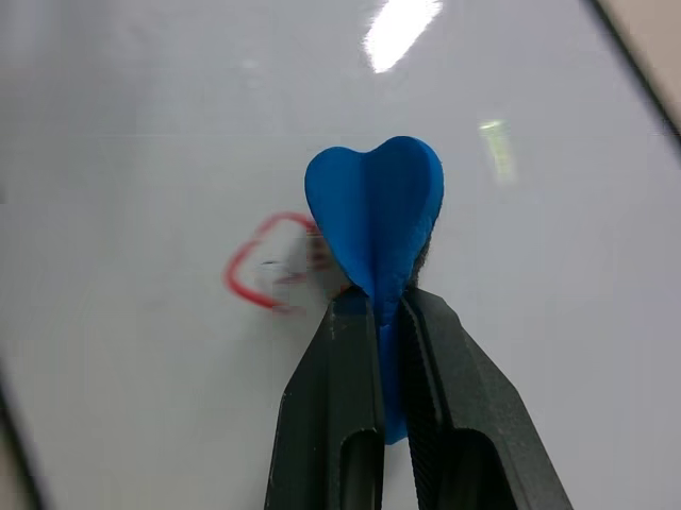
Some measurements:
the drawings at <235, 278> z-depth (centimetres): 12.0
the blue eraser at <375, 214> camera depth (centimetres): 10.4
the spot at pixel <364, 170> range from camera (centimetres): 11.1
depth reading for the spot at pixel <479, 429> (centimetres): 5.9
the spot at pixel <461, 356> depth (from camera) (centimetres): 6.9
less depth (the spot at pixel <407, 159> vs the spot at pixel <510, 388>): spot at pixel <510, 388>
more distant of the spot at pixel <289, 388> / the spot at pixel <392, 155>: spot at pixel <392, 155>
